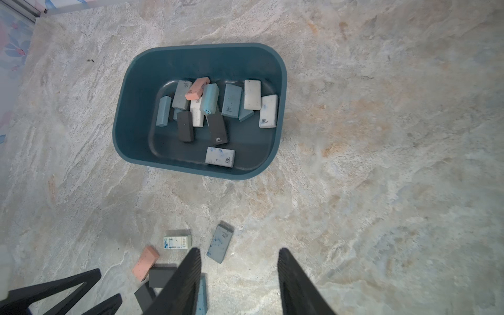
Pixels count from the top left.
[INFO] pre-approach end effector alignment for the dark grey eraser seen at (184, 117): Left 9.1 cm; up 1.6 cm.
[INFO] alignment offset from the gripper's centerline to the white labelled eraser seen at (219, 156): Left 3.5 cm; down 3.2 cm.
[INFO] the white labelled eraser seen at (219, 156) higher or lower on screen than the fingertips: Higher.
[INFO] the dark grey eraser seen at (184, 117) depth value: 28.0 cm.
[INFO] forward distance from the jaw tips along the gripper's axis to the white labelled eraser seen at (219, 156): 18.0 cm.
